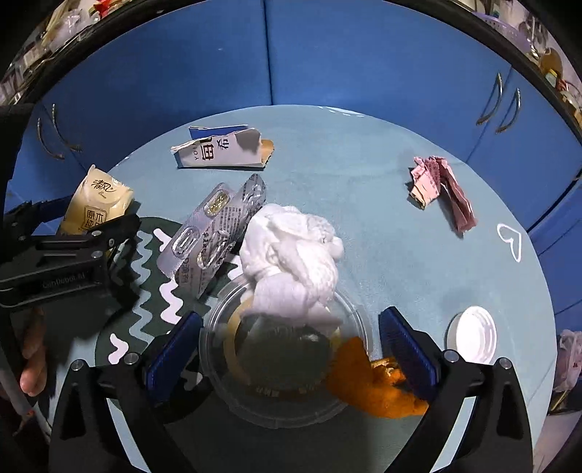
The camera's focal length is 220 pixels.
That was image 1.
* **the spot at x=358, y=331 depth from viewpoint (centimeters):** 11
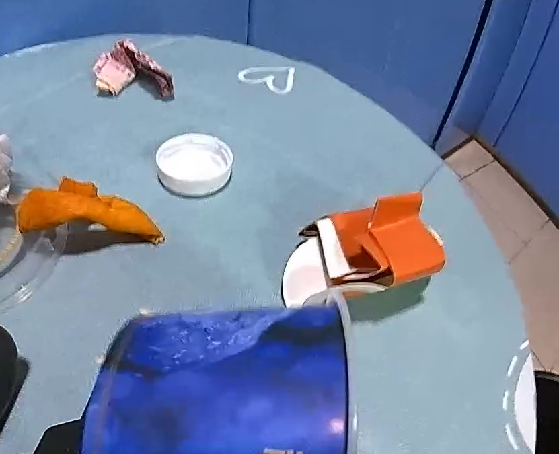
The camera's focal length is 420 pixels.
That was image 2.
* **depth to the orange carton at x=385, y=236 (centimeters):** 17
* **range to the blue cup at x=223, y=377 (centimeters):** 8
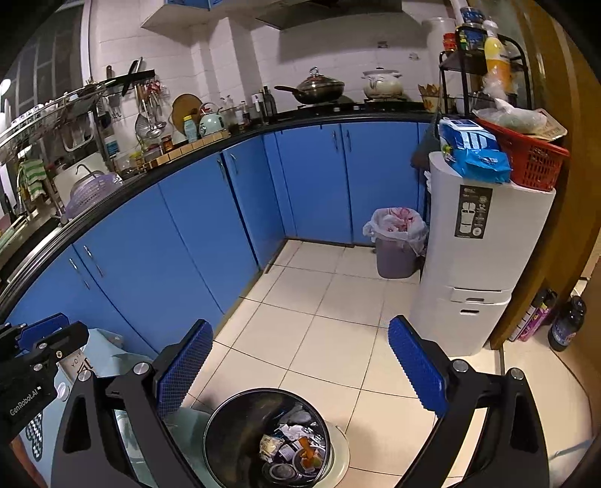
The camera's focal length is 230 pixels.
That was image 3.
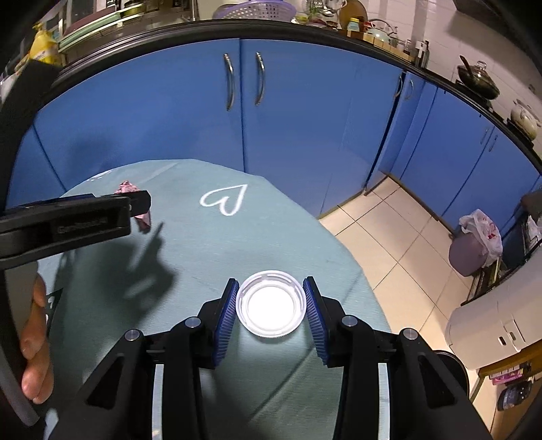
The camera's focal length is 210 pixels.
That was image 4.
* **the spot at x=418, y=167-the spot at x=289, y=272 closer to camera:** spot at x=289, y=272
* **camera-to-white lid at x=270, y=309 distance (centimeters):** 11
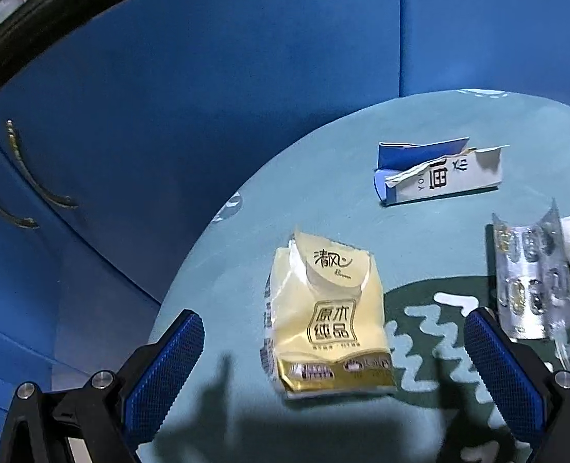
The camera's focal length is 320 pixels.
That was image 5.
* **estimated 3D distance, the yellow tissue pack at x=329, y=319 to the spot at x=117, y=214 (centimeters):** 26
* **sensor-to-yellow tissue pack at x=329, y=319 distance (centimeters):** 13
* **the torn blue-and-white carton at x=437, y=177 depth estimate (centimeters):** 18
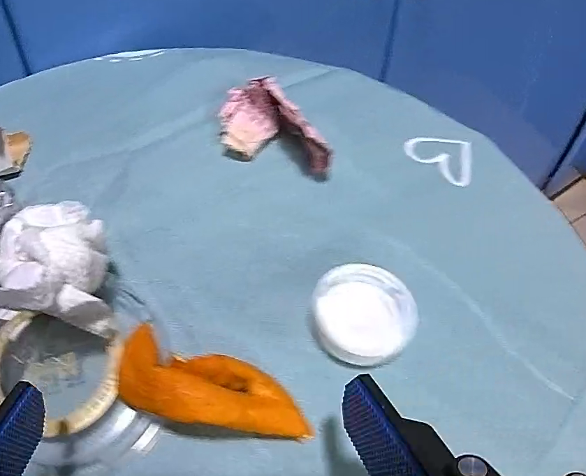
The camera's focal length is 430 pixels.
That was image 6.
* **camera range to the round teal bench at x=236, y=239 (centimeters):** 19
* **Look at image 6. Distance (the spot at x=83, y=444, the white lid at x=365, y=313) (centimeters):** 12
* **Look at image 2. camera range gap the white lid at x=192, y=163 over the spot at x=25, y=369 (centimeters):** 8
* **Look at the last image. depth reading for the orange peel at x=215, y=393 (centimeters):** 12
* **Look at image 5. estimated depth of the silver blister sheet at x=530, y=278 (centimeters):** 13
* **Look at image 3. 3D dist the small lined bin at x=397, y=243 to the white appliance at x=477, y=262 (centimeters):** 52
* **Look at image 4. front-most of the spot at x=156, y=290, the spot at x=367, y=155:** spot at x=156, y=290
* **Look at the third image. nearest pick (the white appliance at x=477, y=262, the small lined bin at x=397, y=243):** white appliance
